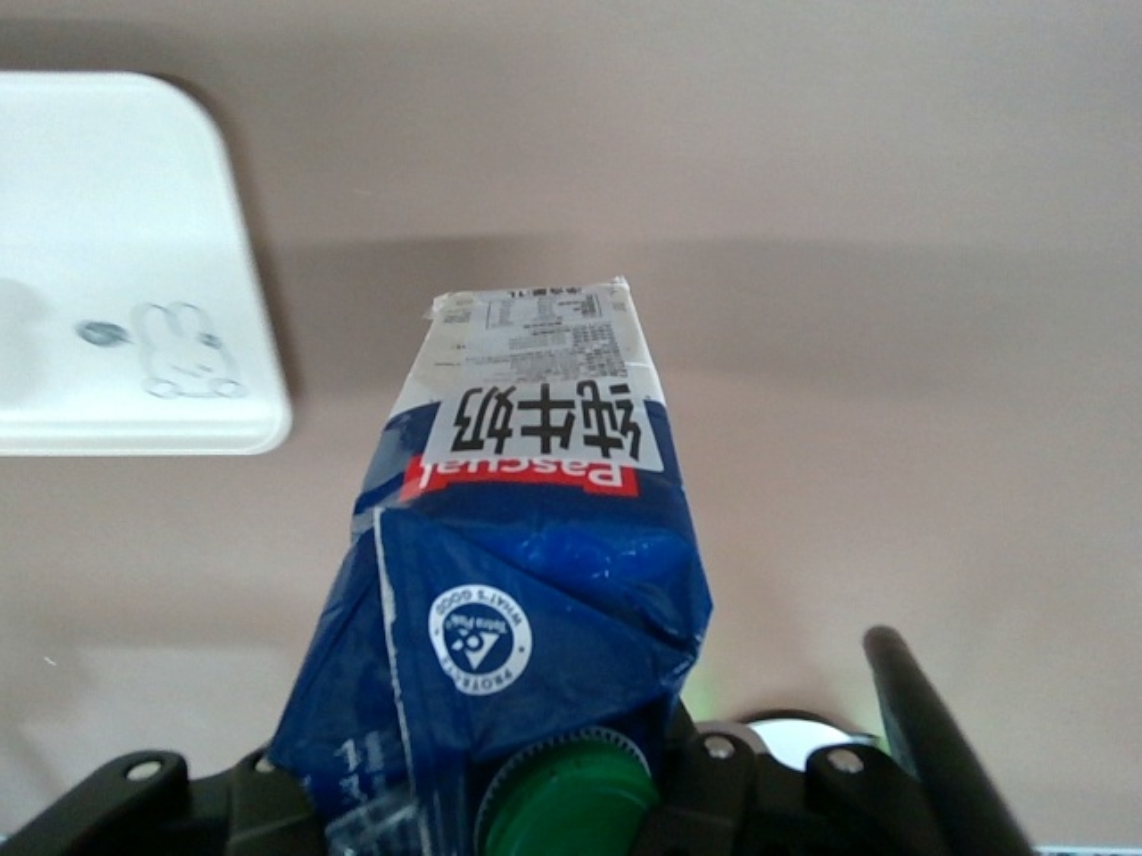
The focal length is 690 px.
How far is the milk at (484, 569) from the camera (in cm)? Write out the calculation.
Actual span ≈ 5.8 cm
Edges: (352, 523), (700, 646)
Span in pixels = √((700 − 352)² + (646 − 523)²) = 369 px
Depth = focal length × actual span / span in pixels = 690 × 5.8 / 369 = 10.8 cm
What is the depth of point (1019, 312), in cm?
40.1
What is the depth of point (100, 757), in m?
0.66
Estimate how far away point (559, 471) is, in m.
0.12
